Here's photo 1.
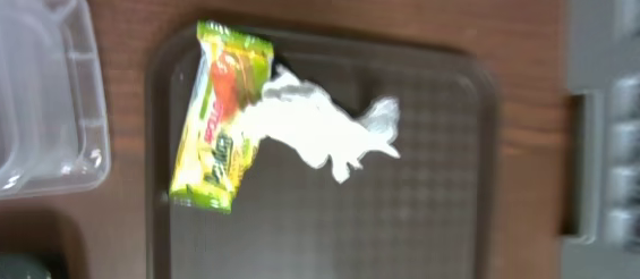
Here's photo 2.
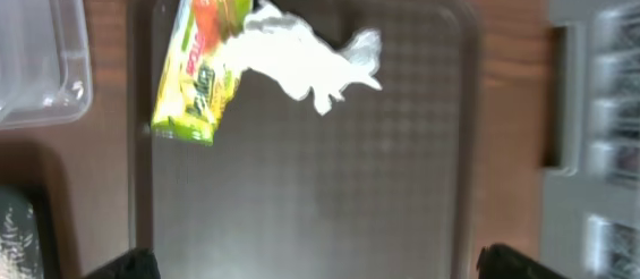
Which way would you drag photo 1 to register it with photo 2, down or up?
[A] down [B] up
[B]
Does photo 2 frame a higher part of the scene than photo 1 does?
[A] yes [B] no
[B]
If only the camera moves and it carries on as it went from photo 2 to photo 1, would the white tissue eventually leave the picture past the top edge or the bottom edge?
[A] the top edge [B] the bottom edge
[B]
